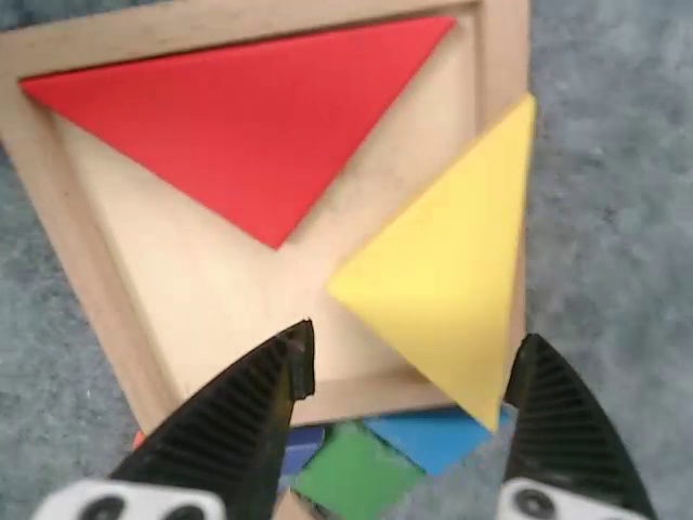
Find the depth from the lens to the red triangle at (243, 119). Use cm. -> 11.6
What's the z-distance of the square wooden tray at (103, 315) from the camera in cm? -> 13.7
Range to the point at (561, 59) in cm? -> 12.4
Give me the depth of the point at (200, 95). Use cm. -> 11.3
